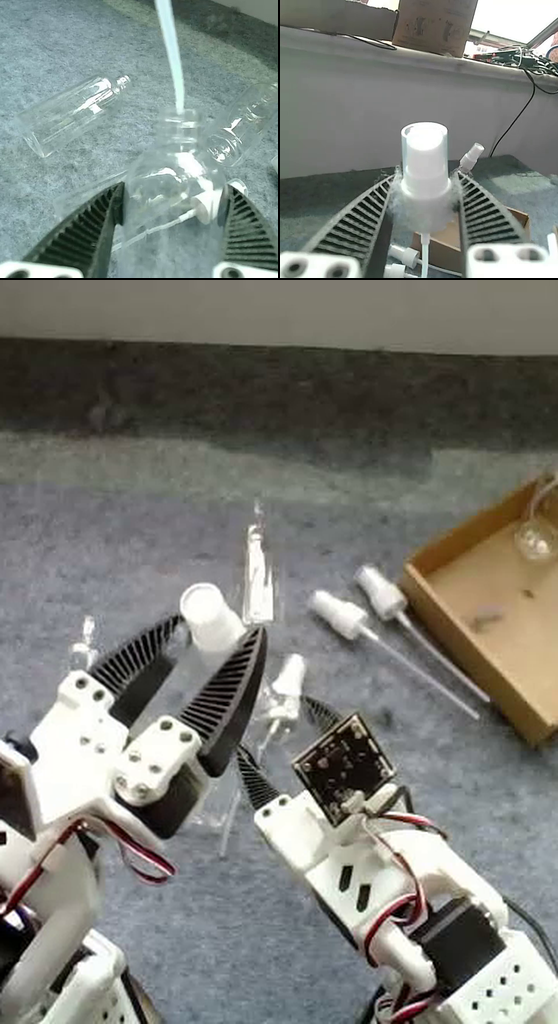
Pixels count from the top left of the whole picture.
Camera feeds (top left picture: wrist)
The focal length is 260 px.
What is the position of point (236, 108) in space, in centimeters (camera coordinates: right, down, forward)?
(10.4, -3.2, 27.4)

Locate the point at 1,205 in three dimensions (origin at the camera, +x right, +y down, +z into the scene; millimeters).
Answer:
(-102, 49, 199)

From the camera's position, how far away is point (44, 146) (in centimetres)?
23.6

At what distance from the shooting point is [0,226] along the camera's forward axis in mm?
189

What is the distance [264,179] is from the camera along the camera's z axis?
21.9 cm

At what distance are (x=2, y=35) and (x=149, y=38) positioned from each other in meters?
0.19

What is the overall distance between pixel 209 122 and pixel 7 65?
0.24 metres

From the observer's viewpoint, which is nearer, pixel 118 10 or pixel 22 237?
pixel 22 237

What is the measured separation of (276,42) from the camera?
1.200ft

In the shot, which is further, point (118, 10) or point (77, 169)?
point (118, 10)

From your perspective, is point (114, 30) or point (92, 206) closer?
point (92, 206)

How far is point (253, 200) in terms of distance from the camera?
0.21 meters

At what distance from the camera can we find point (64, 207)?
19.9cm

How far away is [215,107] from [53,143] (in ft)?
0.55

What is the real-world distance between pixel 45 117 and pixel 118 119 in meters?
0.07

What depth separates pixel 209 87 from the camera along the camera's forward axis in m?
0.29

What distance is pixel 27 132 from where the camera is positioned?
0.804 ft
